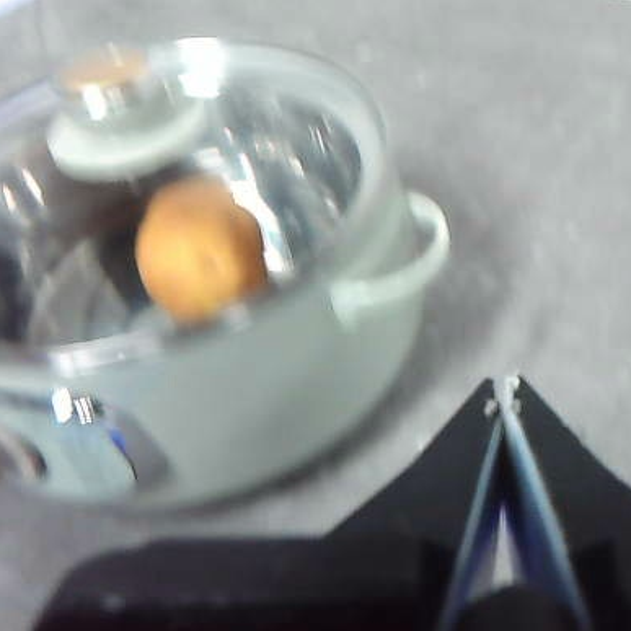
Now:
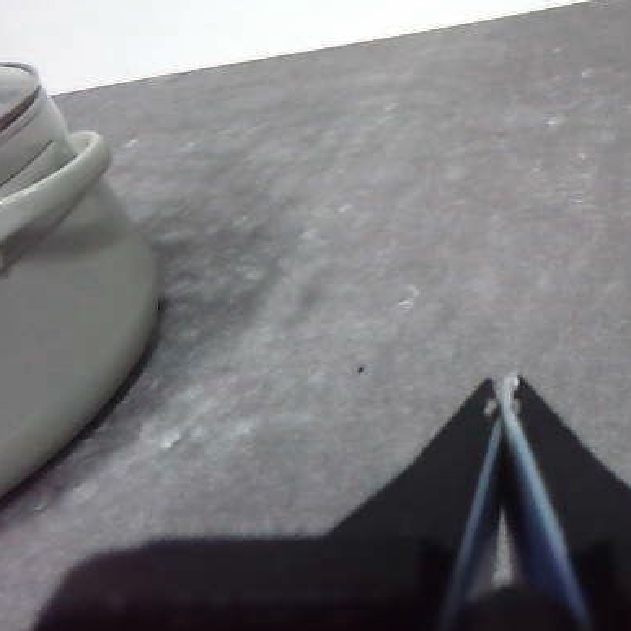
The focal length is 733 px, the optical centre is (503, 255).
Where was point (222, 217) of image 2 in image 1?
[457, 194]
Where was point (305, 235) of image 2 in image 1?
[535, 250]
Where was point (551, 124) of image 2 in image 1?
out of view
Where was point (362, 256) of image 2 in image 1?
[587, 299]
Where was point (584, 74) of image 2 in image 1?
out of view
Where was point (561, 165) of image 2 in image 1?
out of view
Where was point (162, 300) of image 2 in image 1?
hidden
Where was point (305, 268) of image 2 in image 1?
[535, 292]
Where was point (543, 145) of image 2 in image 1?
out of view
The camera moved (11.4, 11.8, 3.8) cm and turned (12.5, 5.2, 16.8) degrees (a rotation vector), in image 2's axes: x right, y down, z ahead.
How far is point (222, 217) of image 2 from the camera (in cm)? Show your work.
Match in image 1: (457, 194)
Lens distortion: small
Corrected for the turn = (457, 194) rotated by (-12.5, -5.2, -16.8) degrees = (397, 379)
Disparity in x = 397 - 222 = 175 px
Pixels from centre = 397 - 503 = -106 px
Depth = (focal length * move right - pixels from centre * move ahead) / disparity = (733 * 11.4 - (-106) * 3.8) / 175 = (8356.2 - (-402.8)) / 175 = 8759 / 175 = 50.1 cm
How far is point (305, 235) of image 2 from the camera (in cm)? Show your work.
Match in image 1: (535, 250)
Lens distortion: small
Corrected for the turn = (535, 250) rotated by (-12.5, -5.2, -16.8) degrees = (490, 411)
Disparity in x = 490 - 305 = 185 px
Pixels from centre = 490 - 503 = -13 px
Depth = (focal length * move right - pixels from centre * move ahead) / disparity = (733 * 11.4 - (-13) * 3.8) / 185 = (8356.2 - (-49.4)) / 185 = 8405.6 / 185 = 45.4 cm
